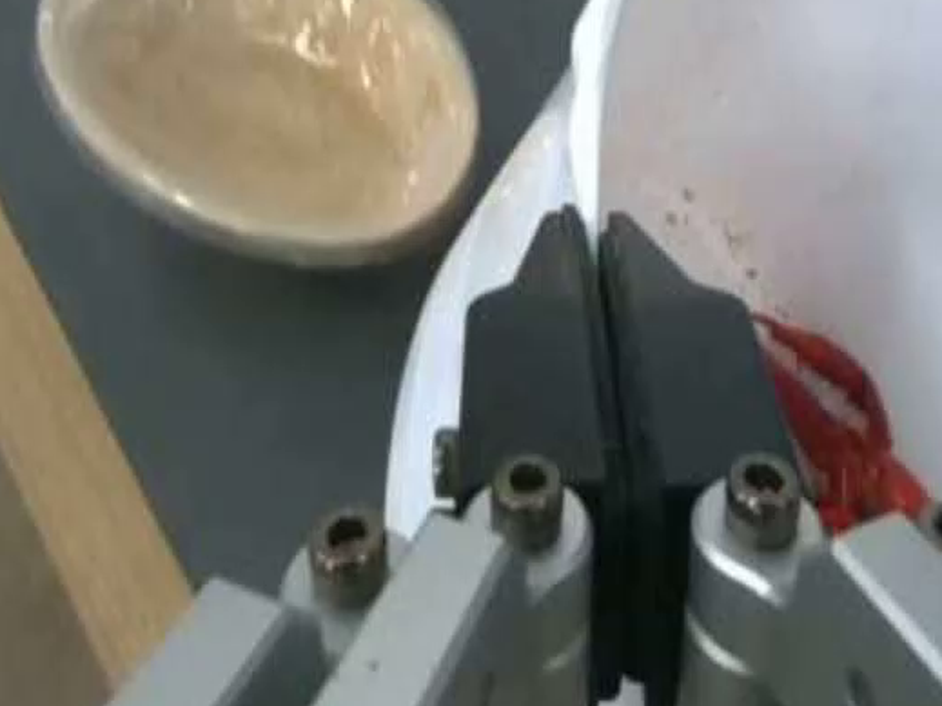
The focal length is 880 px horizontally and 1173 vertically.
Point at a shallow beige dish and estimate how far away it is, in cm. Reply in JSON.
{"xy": [244, 64], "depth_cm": 45.5}
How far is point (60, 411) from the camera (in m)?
0.39
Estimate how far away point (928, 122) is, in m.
0.23
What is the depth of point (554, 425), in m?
0.10
